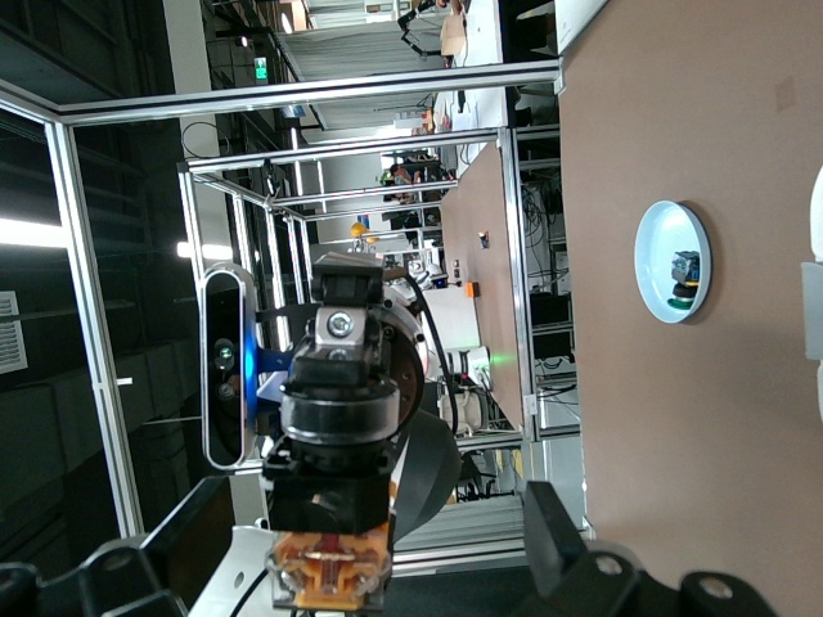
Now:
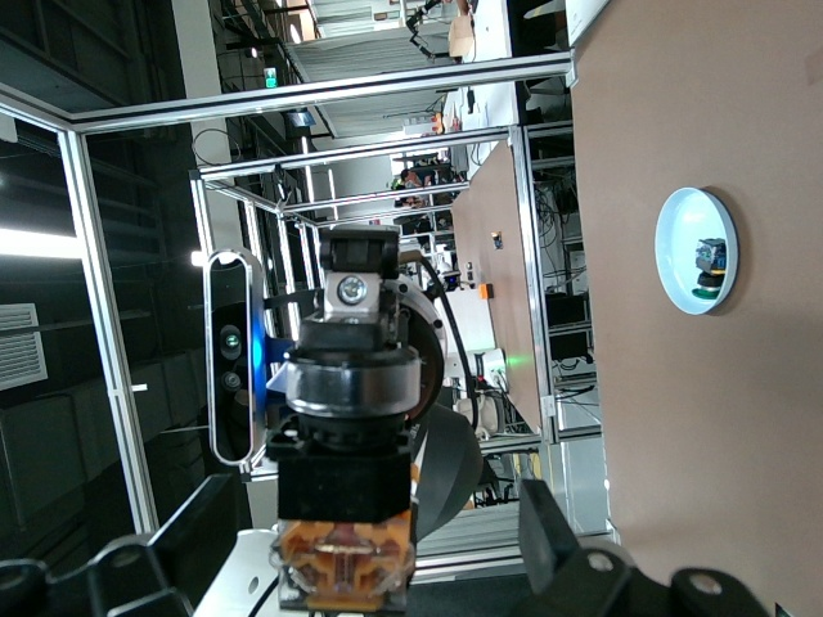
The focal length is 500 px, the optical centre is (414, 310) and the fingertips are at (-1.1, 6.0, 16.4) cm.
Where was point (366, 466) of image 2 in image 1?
[350, 486]
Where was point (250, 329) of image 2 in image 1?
[243, 344]
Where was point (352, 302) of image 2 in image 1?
[341, 335]
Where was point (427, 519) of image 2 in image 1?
[408, 519]
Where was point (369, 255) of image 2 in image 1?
[356, 290]
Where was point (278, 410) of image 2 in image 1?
[268, 418]
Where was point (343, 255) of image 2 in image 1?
[333, 289]
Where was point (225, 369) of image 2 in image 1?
[218, 379]
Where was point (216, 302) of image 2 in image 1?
[211, 317]
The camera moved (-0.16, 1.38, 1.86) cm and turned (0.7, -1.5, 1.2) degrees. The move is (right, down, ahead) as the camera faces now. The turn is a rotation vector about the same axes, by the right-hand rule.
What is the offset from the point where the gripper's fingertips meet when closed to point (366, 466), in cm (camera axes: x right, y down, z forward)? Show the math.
In image 1: (350, 486)
Lens distortion: small
With the camera's turn undone = (350, 486) rotated by (-0.7, 1.5, -1.2) degrees = (367, 494)
Disparity in y = 494 - 466 = 28 px
Pixels from centre = 494 - 310 = 184 px
Depth = (focal length * move down - pixels from centre * move ahead) / disparity = (500 * 1.38 - 184 * 1.86) / 28 = (690 - 342.24) / 28 = 347.76 / 28 = 12.4 cm
Right of the camera = (x - centre x) * depth / focal length = (366 - 414) * 12.4 / 500 = -1.2 cm
Down from the camera = (y - centre y) * depth / focal length = (466 - 310) * 12.4 / 500 = 3.9 cm
From the fingertips = (right, down, depth) - fingertips = (-1.2, 3.9, 12.4) - (-1.1, 6.0, 16.4) = (-0.1, -2.1, -4.0) cm
Is that point where the fingertips would close? no
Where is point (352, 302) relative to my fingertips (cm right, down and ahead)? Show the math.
In image 1: (341, 335)
Lens distortion: small
With the camera's turn undone = (341, 335) rotated by (-0.7, 1.5, -1.2) degrees = (355, 342)
Disparity in y = 342 - 302 = 40 px
Pixels from centre = 342 - 310 = 32 px
Depth = (focal length * move down - pixels from centre * move ahead) / disparity = (500 * 1.38 - 32 * 1.86) / 40 = (690 - 59.52) / 40 = 630.48 / 40 = 15.8 cm
Right of the camera = (x - centre x) * depth / focal length = (352 - 414) * 15.8 / 500 = -2.0 cm
Down from the camera = (y - centre y) * depth / focal length = (302 - 310) * 15.8 / 500 = -0.3 cm
From the fingertips = (right, down, depth) - fingertips = (-2.0, -0.3, 15.8) - (-1.1, 6.0, 16.4) = (-0.9, -6.3, -0.6) cm
Is that point where the fingertips would close? no
